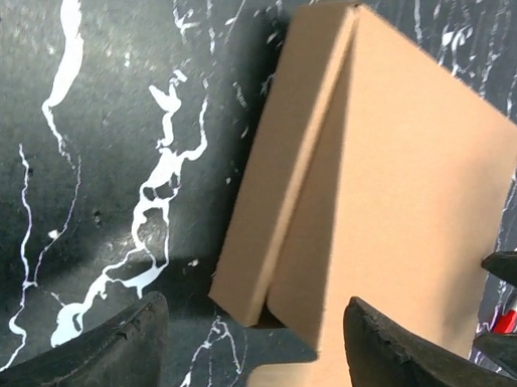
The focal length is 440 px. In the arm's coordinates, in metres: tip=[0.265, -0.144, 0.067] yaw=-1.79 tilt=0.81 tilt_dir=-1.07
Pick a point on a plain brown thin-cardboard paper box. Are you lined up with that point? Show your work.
Plain brown thin-cardboard paper box: pixel (385, 151)
Going straight down, the gripper lands at: (178, 251)
Gap right in the image ≈ 0.073 m
Gap up in the image ≈ 0.042 m
Image right, in the arm's axes = (cos(yaw), sin(yaw)) = (cos(-1.79), sin(-1.79)) = (-0.217, -0.976)
Image up, in the arm's axes = (-sin(yaw), cos(yaw)) = (0.976, -0.217)
Move = gap right × image right + gap up × image up = 0.073 × (-0.217, -0.976) + 0.042 × (0.976, -0.217) = (0.025, -0.080) m
Target = tip + move = (0.265, -0.144) + (0.025, -0.080) = (0.290, -0.224) m
Length of the move = √(0.025² + (-0.080)²) = 0.084 m
Lined up (within 0.02 m)? 0.084 ≥ 0.02, so no
